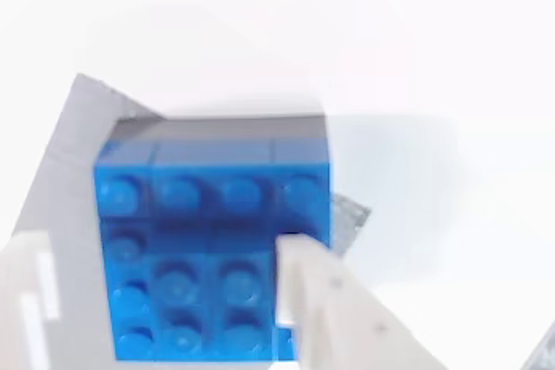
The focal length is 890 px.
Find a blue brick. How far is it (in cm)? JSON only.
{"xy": [199, 196], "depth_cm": 12.0}
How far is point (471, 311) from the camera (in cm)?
14.1
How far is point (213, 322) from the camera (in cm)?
12.2
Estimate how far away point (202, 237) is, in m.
0.121
